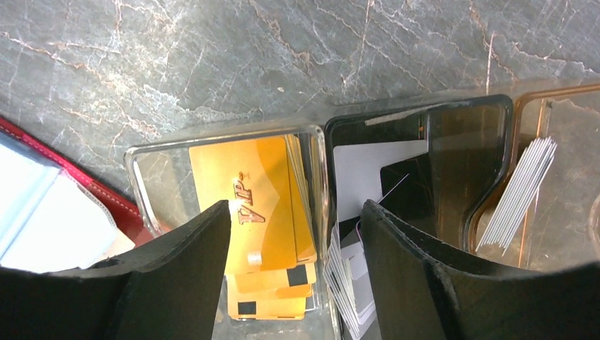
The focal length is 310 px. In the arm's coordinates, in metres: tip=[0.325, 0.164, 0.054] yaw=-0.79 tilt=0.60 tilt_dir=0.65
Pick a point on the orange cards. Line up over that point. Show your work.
Orange cards: pixel (255, 184)
Going straight down, the gripper lands at: (290, 183)
Offset right in the image ≈ -0.021 m
Offset up in the image ≈ 0.001 m
Image right, in the arm's axes = (cos(yaw), sin(yaw)) = (cos(-0.79), sin(-0.79)) = (0.704, -0.710)
Image up, in the arm's axes = (-sin(yaw), cos(yaw)) = (0.710, 0.704)
Move = offset right × image right + offset up × image up = -0.021 × (0.704, -0.710) + 0.001 × (0.710, 0.704) = (-0.014, 0.016) m
New position = tip + move = (0.325, 0.164) + (-0.014, 0.016) = (0.311, 0.180) m
Distance to move = √((-0.014)² + 0.016²) = 0.021 m
Lined up already (within 0.02 m)? 0.021 ≥ 0.02, so no
